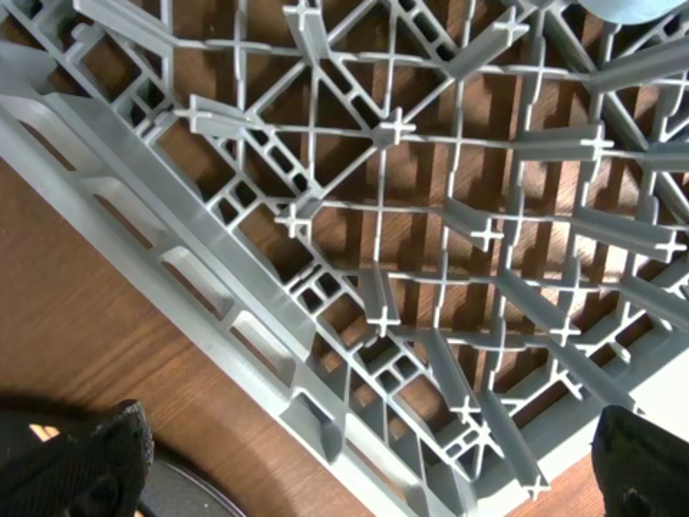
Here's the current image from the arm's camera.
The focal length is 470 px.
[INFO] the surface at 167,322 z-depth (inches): 11.3
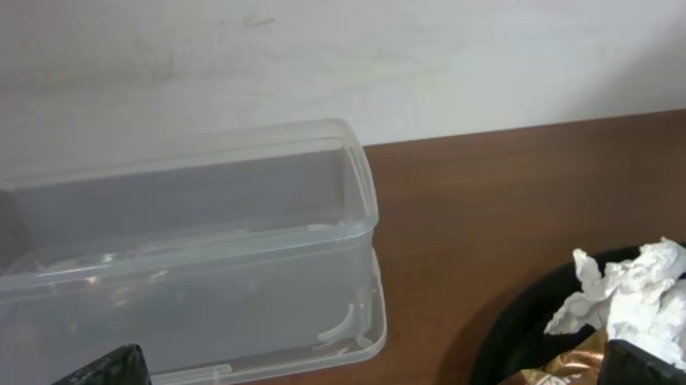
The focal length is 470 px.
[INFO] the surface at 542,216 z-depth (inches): 17.4
